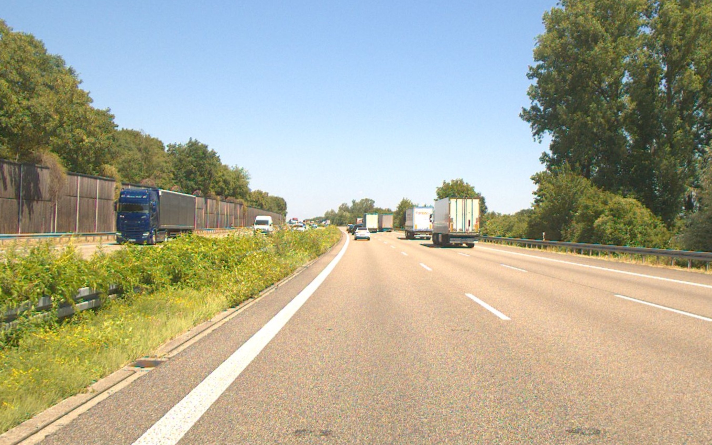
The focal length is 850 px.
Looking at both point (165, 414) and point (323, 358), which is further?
point (323, 358)

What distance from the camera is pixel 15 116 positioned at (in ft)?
185

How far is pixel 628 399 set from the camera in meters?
7.72

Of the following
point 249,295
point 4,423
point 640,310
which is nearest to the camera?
point 4,423

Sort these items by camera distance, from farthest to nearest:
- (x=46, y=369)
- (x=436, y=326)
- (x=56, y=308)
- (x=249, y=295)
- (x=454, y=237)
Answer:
1. (x=454, y=237)
2. (x=249, y=295)
3. (x=436, y=326)
4. (x=56, y=308)
5. (x=46, y=369)

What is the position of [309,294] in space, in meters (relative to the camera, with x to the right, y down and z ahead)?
(-1.08, 1.63, 20.12)

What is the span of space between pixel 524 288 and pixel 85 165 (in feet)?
200

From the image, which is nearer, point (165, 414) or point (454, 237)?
point (165, 414)

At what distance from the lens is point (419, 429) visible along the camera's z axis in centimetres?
658

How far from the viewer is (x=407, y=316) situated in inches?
598

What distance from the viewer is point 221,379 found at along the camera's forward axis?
8.79 metres

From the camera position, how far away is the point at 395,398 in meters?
7.90

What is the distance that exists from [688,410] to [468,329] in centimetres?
603

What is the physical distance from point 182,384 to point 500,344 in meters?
4.79

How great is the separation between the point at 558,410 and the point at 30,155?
66.9 m

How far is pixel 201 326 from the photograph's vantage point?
45.5 feet

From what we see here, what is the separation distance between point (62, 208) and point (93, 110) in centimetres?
1230

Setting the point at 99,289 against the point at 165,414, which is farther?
the point at 99,289

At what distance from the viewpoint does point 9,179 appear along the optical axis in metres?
58.6

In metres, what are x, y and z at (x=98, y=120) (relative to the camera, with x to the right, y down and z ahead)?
(-23.10, -8.70, 77.53)

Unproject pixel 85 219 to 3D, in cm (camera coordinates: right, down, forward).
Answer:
(-2333, -28, 7441)

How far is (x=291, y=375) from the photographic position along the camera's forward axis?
8.98 metres

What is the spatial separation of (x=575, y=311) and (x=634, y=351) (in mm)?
5528
